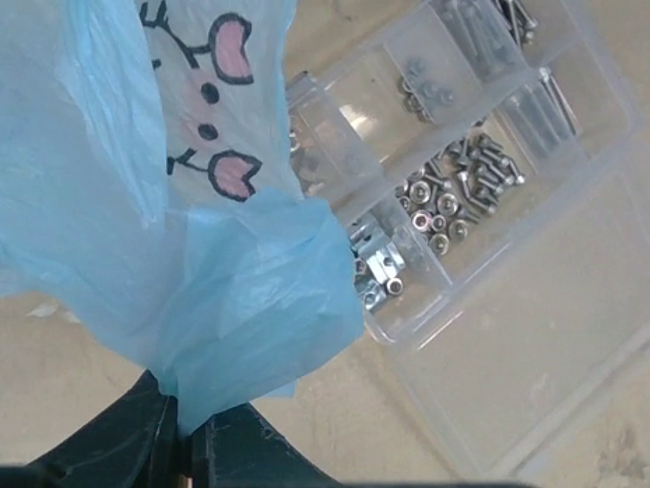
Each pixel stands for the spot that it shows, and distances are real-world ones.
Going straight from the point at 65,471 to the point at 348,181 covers 10.8 in.
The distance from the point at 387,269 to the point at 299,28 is 5.6 in.
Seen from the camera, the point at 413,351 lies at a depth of 14.4 in.
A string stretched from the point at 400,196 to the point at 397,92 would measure 2.3 in.
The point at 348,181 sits 13.1 in from the camera.
